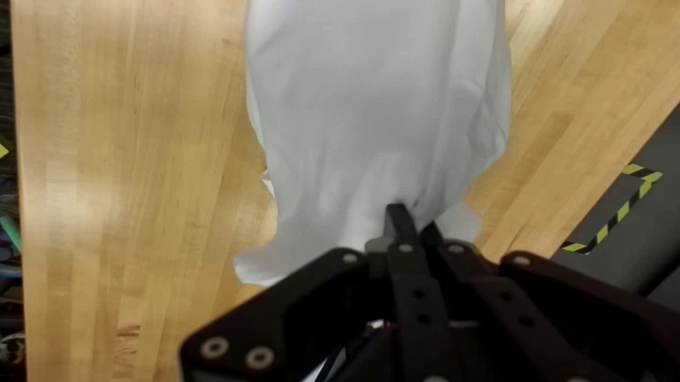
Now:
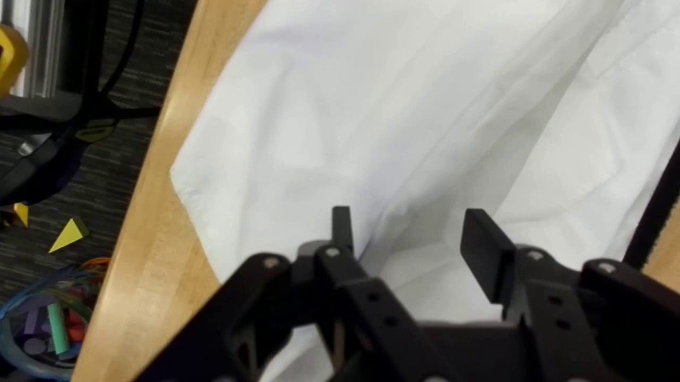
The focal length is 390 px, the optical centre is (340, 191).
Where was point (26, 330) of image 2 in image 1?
out of view
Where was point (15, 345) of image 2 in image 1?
out of view
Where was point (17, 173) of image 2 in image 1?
out of view
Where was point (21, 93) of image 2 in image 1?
out of view
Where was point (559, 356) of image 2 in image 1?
on the gripper
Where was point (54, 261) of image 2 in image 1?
out of view
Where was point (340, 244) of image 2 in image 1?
on the gripper
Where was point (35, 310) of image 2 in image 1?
out of view
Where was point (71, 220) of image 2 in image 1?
out of view
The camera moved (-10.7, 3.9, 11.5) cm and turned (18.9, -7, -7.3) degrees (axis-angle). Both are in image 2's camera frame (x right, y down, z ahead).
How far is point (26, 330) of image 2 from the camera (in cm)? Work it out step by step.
Same point in image 1: out of view, so can't triangulate
Depth ≈ 120.6 cm
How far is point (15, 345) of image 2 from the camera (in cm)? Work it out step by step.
Same point in image 1: out of view, so can't triangulate
Depth ≈ 119.1 cm
